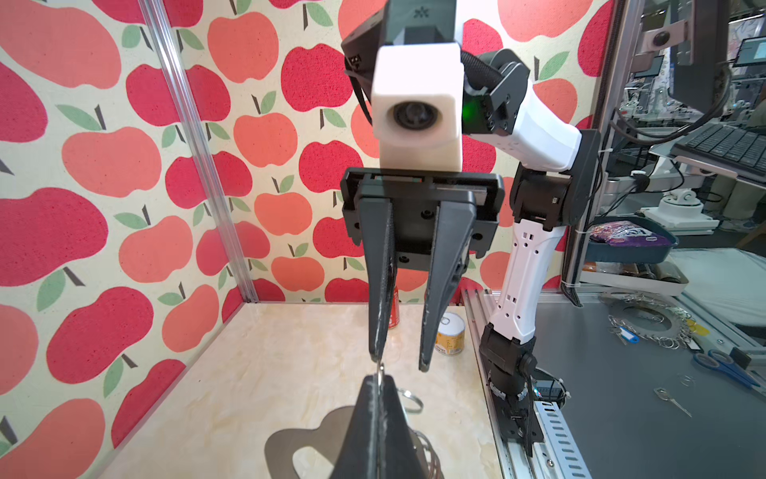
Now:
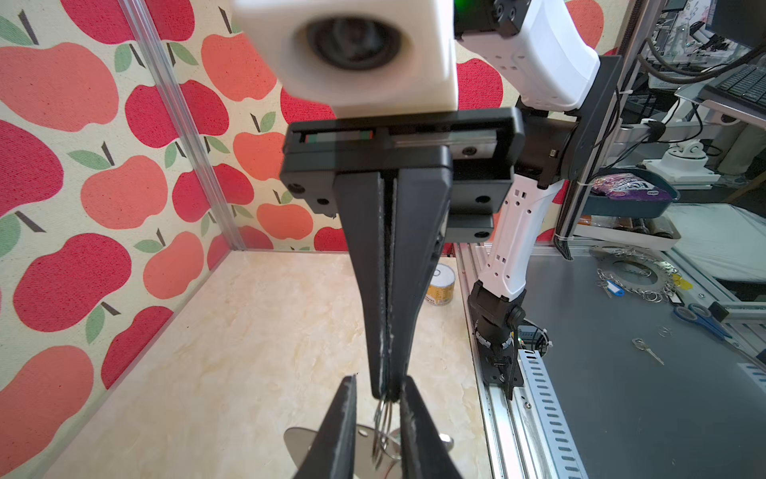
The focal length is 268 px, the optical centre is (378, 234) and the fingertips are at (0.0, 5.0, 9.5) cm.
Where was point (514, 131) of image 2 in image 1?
[498, 188]
